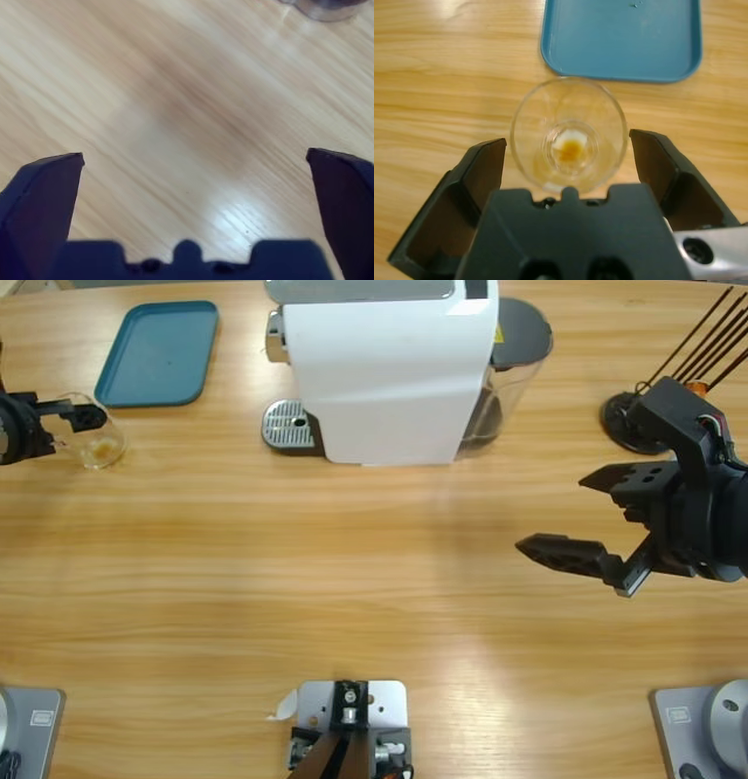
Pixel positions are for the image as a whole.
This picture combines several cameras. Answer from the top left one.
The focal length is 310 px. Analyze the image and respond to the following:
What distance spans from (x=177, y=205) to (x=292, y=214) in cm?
9.4

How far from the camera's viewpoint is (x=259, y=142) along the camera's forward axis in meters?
0.25

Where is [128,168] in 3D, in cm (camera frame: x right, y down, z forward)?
(-4.9, 2.4, 25.2)

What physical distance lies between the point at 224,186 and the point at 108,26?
0.16m

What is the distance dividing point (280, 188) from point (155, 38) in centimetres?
16.0

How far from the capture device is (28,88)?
25.9 centimetres

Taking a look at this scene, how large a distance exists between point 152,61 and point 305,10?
0.417 feet

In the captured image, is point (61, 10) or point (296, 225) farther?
point (61, 10)

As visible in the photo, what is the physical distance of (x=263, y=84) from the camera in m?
0.25

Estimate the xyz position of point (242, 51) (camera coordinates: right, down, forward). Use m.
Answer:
(0.045, -0.071, 0.256)

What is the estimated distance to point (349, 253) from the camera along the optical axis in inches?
3.48

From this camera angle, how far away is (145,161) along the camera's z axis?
25.2 cm

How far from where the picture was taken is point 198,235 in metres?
0.24

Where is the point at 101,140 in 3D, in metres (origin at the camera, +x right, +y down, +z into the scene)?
(-0.071, 0.000, 0.254)

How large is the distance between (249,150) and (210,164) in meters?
0.03

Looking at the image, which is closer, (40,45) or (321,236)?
(321,236)

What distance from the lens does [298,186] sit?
0.805ft

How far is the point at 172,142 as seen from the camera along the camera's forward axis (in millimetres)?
252

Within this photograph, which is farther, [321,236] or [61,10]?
[61,10]

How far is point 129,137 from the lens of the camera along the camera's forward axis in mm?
254

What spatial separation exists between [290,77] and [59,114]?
0.19 meters
